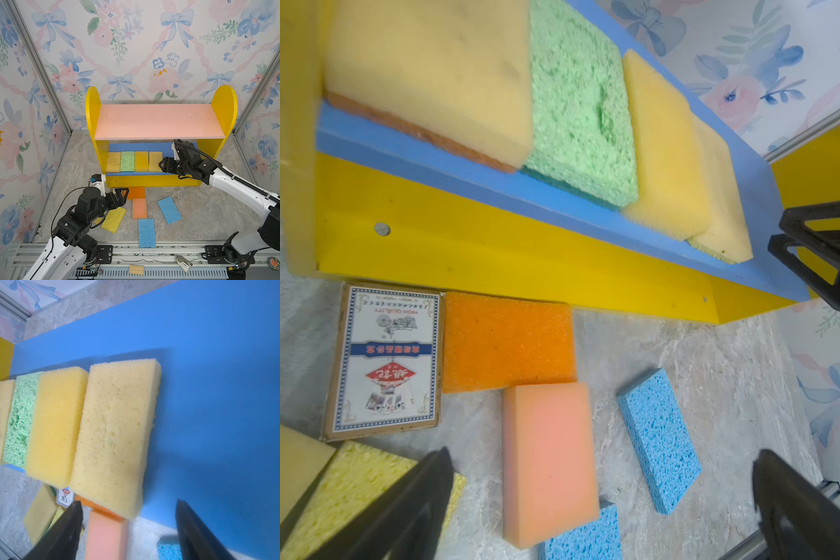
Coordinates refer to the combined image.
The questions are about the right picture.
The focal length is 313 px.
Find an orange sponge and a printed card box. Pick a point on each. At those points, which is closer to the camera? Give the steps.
Orange sponge: at (507, 342), depth ≈ 25.7 cm
Printed card box: at (386, 356), depth ≈ 20.1 cm
Compare the depths: 20.1 < 25.7
Closer to the camera: printed card box
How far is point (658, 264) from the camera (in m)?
0.440
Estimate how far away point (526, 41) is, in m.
0.154
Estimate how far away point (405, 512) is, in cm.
7.2
